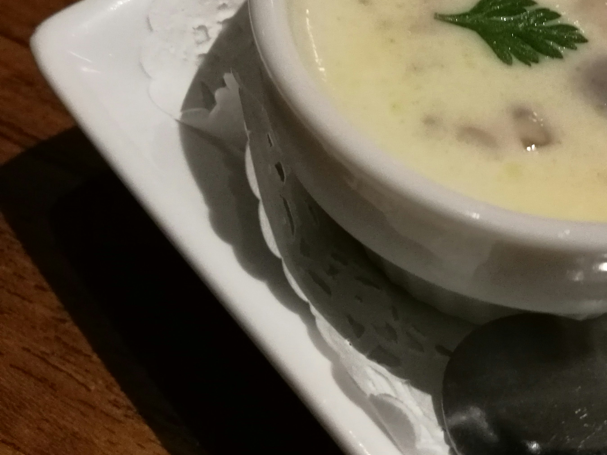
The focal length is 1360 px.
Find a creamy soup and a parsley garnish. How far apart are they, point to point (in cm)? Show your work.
Creamy soup: pixel (549, 113), depth ≈ 23.1 cm
Parsley garnish: pixel (518, 28), depth ≈ 24.0 cm
Difference in the image plane ≈ 1.6 cm
Depth difference = 24.0 − 23.1 = 0.9 cm
Distance = √(difference in the image plane² + depth difference²) = √(1.6² + 0.9²) = 1.8 cm
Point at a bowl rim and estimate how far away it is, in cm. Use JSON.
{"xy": [486, 212], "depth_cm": 19.7}
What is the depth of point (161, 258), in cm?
24.6
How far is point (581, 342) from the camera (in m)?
0.225
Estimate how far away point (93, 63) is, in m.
0.241
